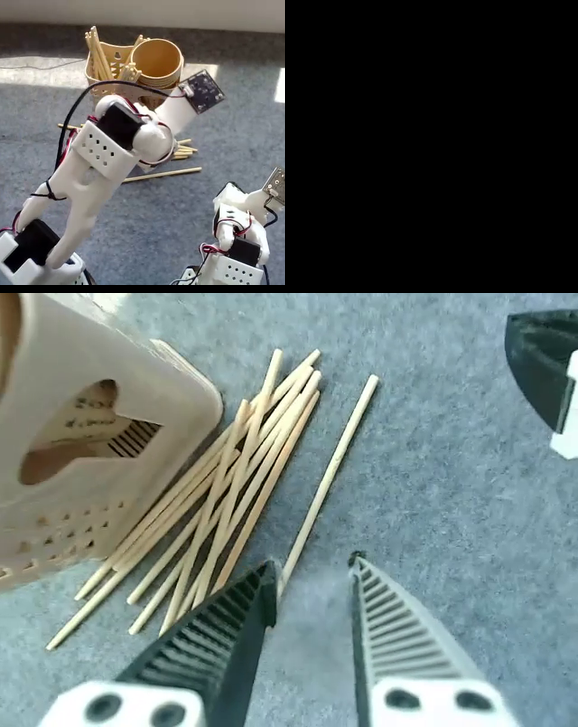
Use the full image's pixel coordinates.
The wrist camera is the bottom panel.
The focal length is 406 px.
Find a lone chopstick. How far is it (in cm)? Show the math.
Pixel: (331, 474)
Edge pixels: (282, 579), (375, 375)
Span in pixels = sqrt((375 - 282)^2 + (579 - 375)^2) = 224 px
Physical span: about 13.4 cm
Distance from the camera = focal length * physical span / span in pixels = 406 * 13.4 / 224 = 24.3 cm
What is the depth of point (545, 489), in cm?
23.0
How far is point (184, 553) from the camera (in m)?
0.263
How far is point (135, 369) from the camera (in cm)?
15.7
